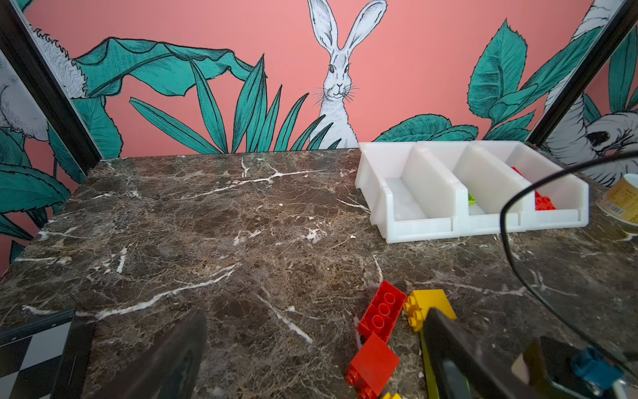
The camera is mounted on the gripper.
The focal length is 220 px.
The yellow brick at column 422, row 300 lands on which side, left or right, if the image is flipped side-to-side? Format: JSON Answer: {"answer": "left"}
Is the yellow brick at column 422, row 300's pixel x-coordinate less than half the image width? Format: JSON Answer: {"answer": "no"}
